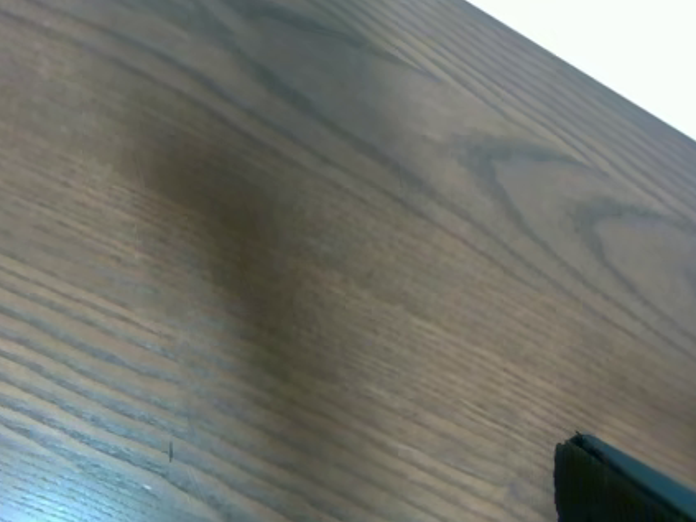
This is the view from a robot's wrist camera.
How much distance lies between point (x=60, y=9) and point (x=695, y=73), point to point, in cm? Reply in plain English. The segment joining point (x=60, y=9) and point (x=695, y=73) has a length of 38.8 cm.
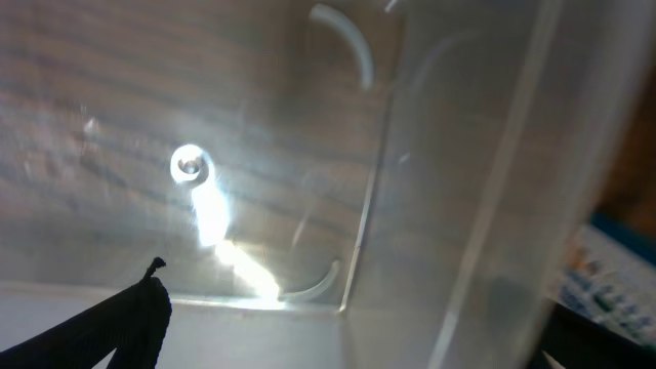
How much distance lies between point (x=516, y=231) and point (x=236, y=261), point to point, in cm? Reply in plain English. The segment joining point (x=516, y=231) and point (x=236, y=261) has a length of 14.9 cm.
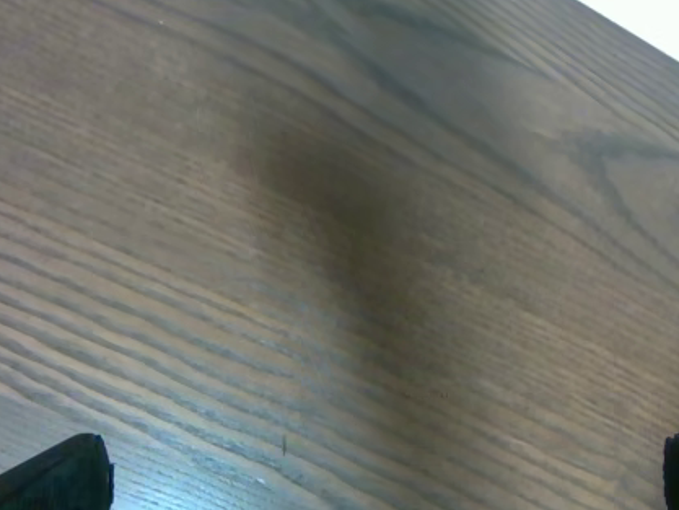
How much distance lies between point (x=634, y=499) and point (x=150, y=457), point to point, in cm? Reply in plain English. The segment joining point (x=634, y=499) and point (x=150, y=457) has a length of 27.2 cm.
